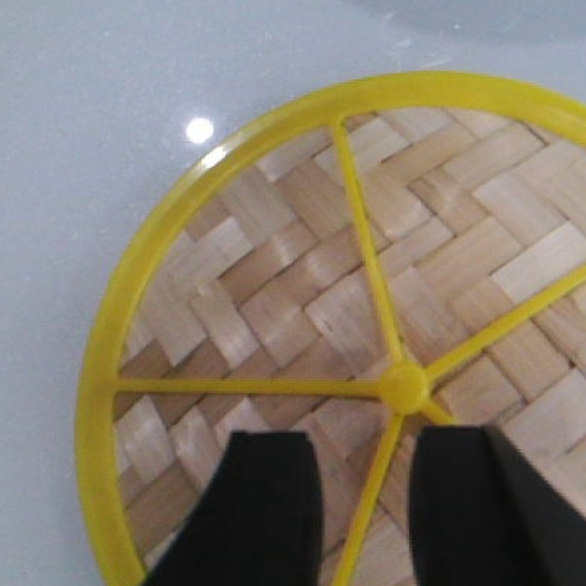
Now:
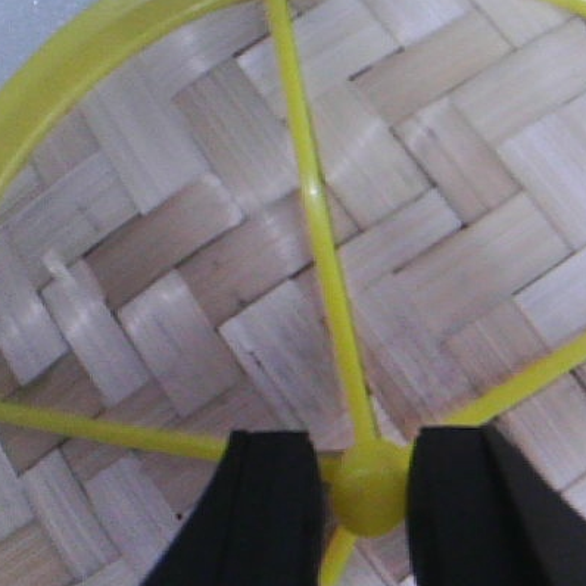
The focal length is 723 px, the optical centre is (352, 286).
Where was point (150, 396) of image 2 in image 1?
[260, 358]
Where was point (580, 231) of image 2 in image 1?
[529, 236]
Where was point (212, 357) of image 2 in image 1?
[300, 327]
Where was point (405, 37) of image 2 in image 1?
[413, 138]
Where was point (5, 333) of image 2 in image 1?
[164, 334]
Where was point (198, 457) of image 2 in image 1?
[291, 393]
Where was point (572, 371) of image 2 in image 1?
[531, 319]
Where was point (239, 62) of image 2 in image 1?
[315, 160]
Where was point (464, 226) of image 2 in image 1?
[455, 236]
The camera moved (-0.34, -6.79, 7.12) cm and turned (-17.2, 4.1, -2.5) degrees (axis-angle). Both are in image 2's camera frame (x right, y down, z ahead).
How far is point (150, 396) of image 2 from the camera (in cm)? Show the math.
Same point in image 1: (260, 358)
Lens distortion: small
Corrected for the turn = (260, 358) rotated by (17.2, -4.1, 2.5) degrees = (206, 133)
Disparity in y = 133 - 396 = -263 px
Pixels from centre = 133 - 286 = -153 px
Depth = (focal length × move down - pixels from centre × move ahead) / disparity = (723 × (-6.79) - (-153) × 7.12) / (-263) = (-4909.17 - (-1089.36)) / (-263) = -3819.81 / (-263) = 14.5 cm
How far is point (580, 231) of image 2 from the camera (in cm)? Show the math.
Same point in image 1: (529, 236)
Lens distortion: small
Corrected for the turn = (529, 236) rotated by (17.2, -4.1, 2.5) degrees = (492, 16)
Disparity in y = 16 - 231 = -215 px
Pixels from centre = 16 - 286 = -270 px
Depth = (focal length × move down - pixels from centre × move ahead) / disparity = (723 × (-6.79) - (-270) × 7.12) / (-215) = (-4909.17 - (-1922.4)) / (-215) = -2986.77 / (-215) = 13.9 cm
